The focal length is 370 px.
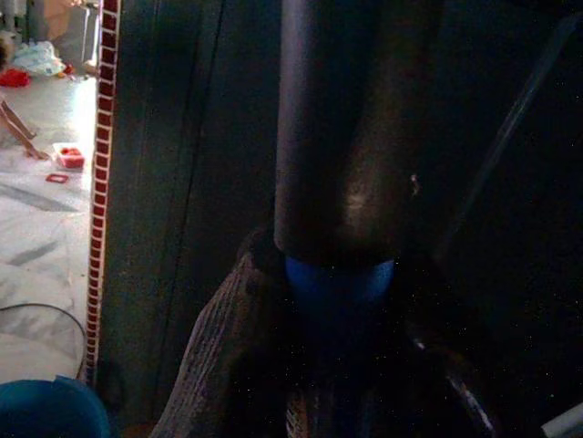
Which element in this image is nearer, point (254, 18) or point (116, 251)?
point (254, 18)

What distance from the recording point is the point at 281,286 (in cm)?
6.5

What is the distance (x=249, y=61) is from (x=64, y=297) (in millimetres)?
943

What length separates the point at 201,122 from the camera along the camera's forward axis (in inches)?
18.88

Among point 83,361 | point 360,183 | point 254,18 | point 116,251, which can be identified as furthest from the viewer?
point 83,361

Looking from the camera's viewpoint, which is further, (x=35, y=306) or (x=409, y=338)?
(x=35, y=306)

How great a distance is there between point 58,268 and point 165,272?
0.735m

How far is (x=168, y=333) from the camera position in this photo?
66.1cm

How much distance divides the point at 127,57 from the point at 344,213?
46.6cm

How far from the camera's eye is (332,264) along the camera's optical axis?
0.060 m

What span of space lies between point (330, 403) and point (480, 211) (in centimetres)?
51.6

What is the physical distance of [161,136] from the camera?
0.490 meters

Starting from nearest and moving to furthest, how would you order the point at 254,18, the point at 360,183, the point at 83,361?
the point at 360,183 → the point at 254,18 → the point at 83,361

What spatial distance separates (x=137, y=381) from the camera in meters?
0.720

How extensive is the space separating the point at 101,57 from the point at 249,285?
472 millimetres

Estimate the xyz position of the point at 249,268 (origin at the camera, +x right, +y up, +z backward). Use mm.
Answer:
(-8, -10, -65)

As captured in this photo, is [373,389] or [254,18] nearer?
[373,389]

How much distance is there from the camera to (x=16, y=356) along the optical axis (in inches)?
33.78

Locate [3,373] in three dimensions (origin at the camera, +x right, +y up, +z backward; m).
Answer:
(-0.644, -0.354, -0.819)

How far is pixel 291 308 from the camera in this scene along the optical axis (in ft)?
0.214

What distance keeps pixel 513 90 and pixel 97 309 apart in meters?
0.692

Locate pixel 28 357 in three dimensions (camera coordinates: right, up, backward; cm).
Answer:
(-62.2, -33.6, -86.3)

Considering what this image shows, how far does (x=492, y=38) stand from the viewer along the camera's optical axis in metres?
0.424
